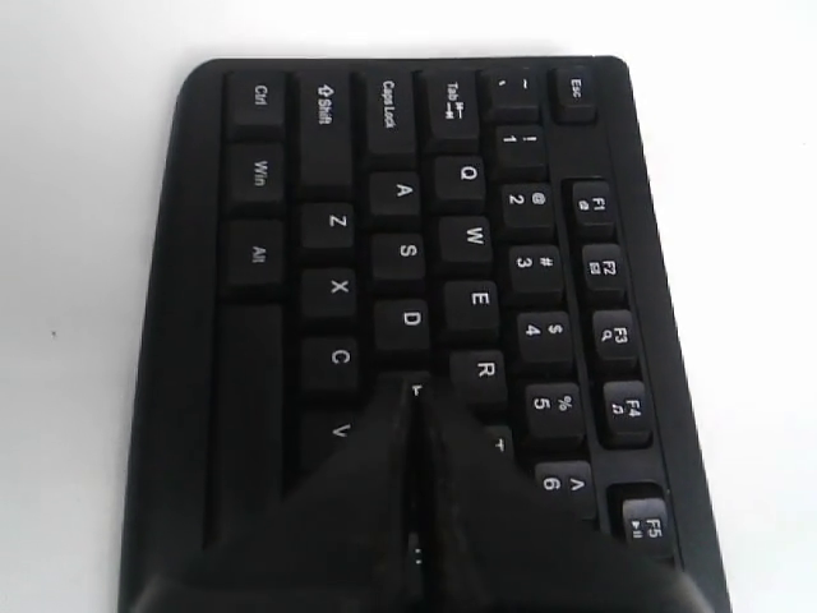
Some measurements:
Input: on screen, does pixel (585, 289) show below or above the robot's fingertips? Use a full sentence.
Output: Pixel (585, 289) appears above the robot's fingertips in the image.
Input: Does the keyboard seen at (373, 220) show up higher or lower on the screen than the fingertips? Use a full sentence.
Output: The keyboard seen at (373, 220) is higher in the image.
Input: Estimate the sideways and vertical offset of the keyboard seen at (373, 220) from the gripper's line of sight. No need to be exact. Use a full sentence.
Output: Aiming the tool tip at the keyboard without moving forward requires 10mm to the left and 28mm up.
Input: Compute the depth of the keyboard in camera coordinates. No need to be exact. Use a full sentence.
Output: In this image, the depth of the keyboard is roughly 176mm.
